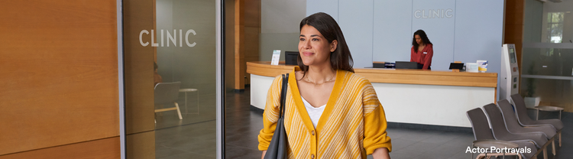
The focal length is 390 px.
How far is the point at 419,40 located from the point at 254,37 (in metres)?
6.30

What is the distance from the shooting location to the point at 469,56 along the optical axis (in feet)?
26.7

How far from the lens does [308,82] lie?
5.06ft

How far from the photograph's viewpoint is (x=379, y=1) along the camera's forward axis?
906 cm

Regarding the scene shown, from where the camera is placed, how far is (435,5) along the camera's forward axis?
836cm

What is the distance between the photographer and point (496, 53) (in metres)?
7.82

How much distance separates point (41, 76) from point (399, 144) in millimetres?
4344

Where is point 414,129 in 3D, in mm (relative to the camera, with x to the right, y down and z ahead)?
(2056, 804, 6250)

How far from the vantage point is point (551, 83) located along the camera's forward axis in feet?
29.2

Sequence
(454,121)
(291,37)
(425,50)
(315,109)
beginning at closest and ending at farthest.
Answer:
(315,109) < (454,121) < (425,50) < (291,37)

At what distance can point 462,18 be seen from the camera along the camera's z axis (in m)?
8.12

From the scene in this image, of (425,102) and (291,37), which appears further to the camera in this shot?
(291,37)

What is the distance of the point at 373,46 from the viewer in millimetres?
9297

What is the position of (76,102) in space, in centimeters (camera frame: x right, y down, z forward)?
(-110, 12, 204)

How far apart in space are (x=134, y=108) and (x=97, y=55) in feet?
1.17

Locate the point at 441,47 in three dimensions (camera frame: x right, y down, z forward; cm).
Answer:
(336, -69, 845)

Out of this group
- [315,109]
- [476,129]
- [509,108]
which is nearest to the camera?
[315,109]

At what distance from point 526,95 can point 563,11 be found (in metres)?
2.05

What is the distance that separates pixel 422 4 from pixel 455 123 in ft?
11.1

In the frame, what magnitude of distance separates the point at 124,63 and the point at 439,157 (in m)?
3.70

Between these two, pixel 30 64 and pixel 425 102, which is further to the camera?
pixel 425 102

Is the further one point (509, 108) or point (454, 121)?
point (454, 121)

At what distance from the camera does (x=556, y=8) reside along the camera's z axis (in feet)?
29.1
